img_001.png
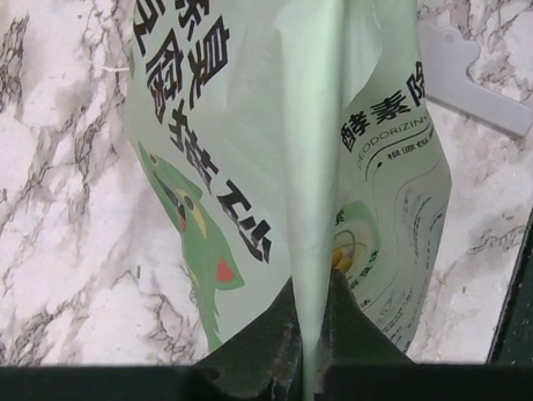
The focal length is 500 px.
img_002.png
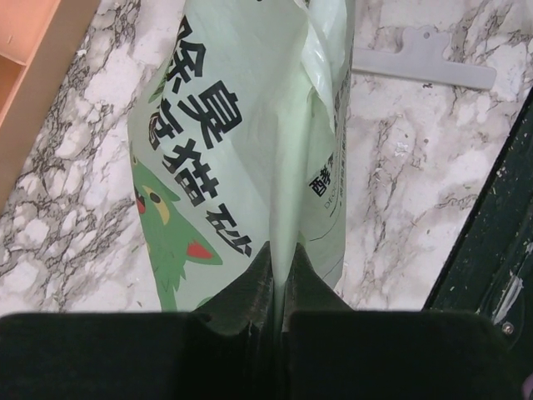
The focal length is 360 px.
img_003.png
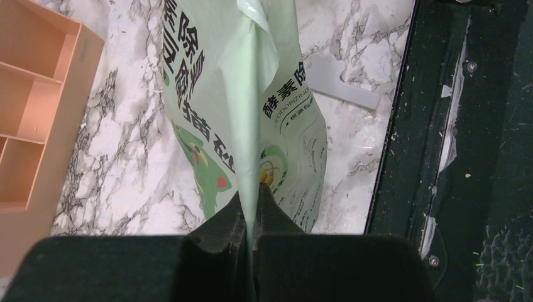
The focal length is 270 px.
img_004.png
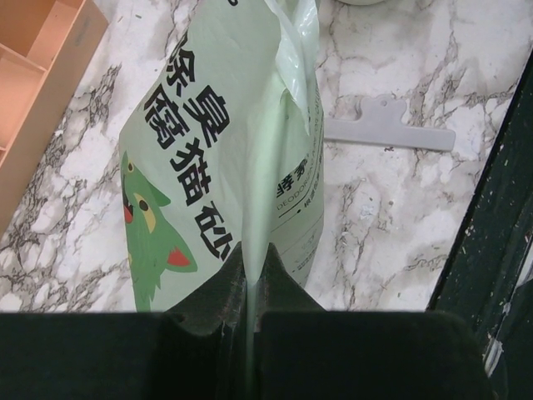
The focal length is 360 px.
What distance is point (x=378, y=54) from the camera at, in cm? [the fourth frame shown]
36.7 centimeters

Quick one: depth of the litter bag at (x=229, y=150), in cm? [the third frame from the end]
16.0 centimeters

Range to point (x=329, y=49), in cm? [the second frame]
11.5 centimeters

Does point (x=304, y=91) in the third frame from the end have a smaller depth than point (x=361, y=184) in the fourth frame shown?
Yes

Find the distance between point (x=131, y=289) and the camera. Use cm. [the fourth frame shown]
34.3 centimeters

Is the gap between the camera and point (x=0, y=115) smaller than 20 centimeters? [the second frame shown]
No

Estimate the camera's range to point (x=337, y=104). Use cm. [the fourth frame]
36.1 centimeters

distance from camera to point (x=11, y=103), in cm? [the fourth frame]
34.3 centimeters

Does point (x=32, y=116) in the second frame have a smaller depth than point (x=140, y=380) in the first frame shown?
No

